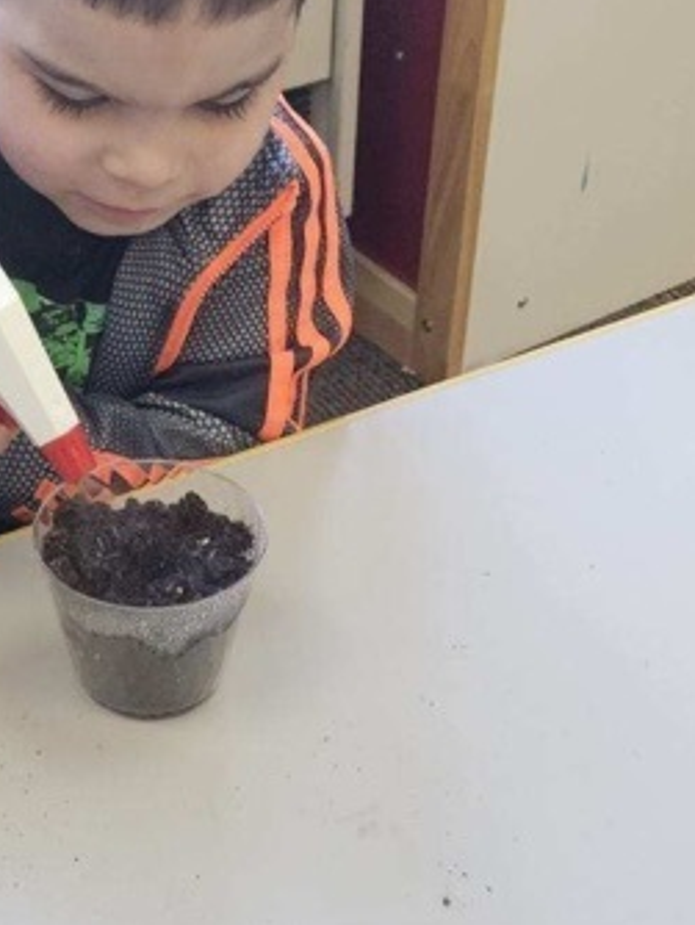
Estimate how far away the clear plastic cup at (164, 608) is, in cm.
70.6
